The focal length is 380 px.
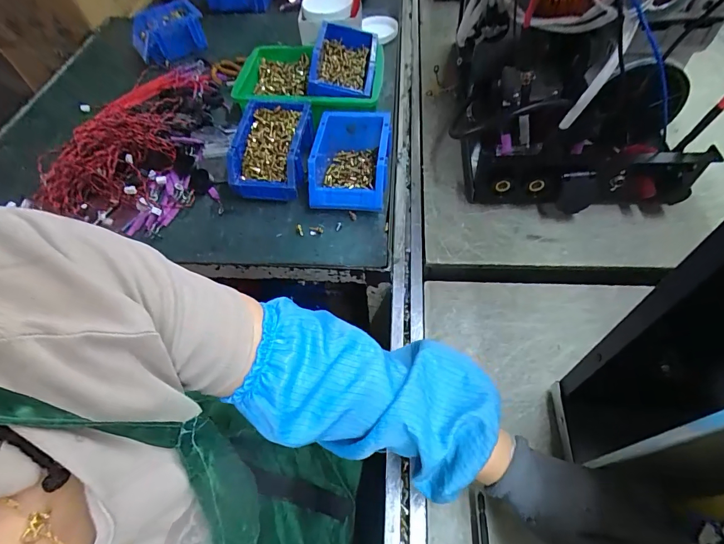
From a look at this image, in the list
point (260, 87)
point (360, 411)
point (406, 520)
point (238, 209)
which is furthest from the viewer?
point (260, 87)

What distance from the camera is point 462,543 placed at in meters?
0.363

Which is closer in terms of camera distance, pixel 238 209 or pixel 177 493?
pixel 177 493

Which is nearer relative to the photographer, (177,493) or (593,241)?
(177,493)

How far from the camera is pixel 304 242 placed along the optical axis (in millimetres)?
557

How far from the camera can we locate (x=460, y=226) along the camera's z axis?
0.567 m

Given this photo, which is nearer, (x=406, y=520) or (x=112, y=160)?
(x=406, y=520)

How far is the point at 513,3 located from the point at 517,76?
9.2cm

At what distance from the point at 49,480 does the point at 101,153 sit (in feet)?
1.713

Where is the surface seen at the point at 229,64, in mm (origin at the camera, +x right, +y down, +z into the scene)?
(-268, -421, 779)

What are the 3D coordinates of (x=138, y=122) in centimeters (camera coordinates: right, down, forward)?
(-37.0, -24.7, 63.5)

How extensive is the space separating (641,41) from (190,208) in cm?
63.3

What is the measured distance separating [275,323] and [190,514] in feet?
0.438

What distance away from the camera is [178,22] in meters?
0.822

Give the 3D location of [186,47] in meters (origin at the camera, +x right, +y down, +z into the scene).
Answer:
(-0.384, -0.490, 0.838)

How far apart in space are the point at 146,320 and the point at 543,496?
1.038ft

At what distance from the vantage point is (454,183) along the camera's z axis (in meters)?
0.612

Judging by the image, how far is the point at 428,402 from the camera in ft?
1.069

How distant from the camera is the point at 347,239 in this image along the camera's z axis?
1.812ft

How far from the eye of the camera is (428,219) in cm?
58.2

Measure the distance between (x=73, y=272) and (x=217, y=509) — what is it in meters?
0.164

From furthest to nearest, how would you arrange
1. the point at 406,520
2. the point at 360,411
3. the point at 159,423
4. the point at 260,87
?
the point at 260,87 → the point at 406,520 → the point at 360,411 → the point at 159,423

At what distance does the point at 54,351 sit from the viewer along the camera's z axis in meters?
0.184
